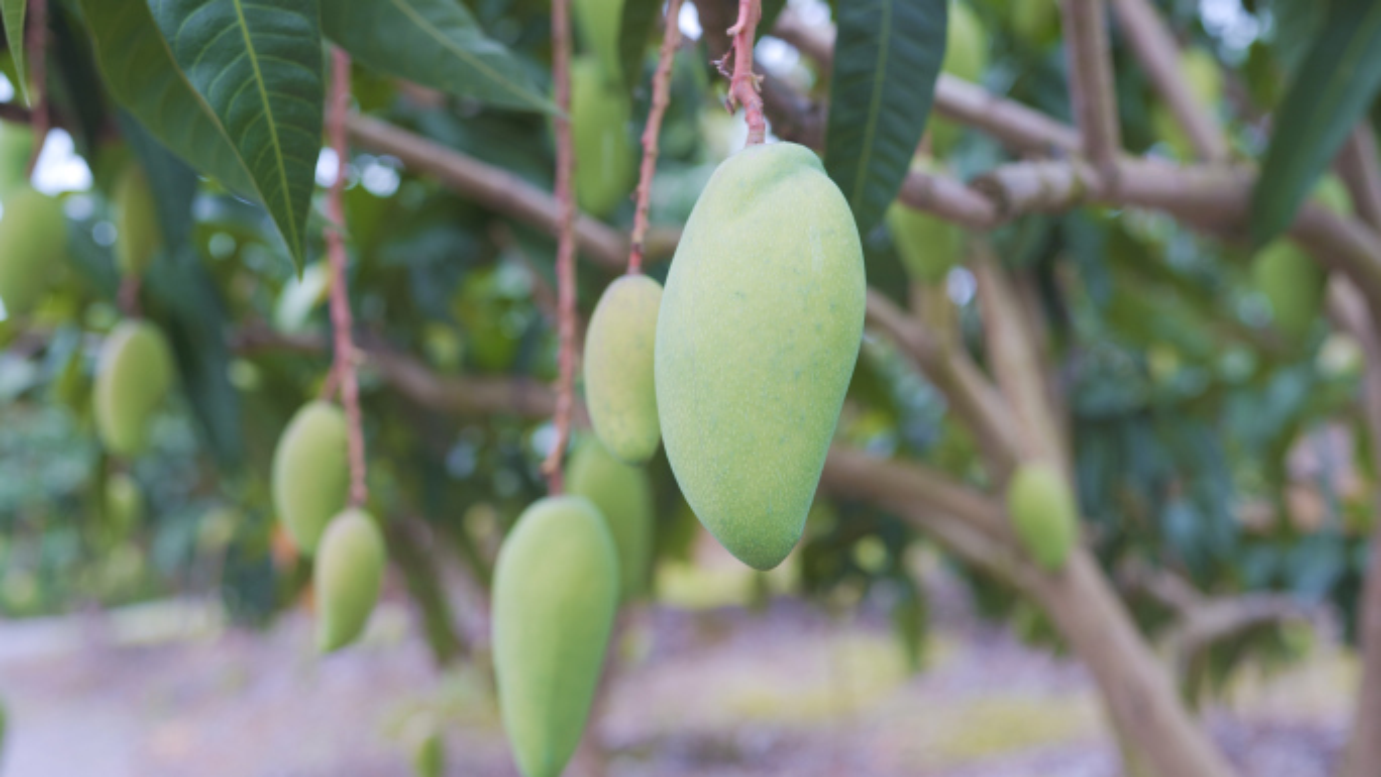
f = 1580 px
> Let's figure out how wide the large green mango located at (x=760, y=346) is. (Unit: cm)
6
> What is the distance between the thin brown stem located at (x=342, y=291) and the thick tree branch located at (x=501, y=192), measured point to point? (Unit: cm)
41
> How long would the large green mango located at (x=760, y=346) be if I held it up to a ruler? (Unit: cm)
12
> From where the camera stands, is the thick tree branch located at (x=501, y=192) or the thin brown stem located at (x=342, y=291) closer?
thin brown stem
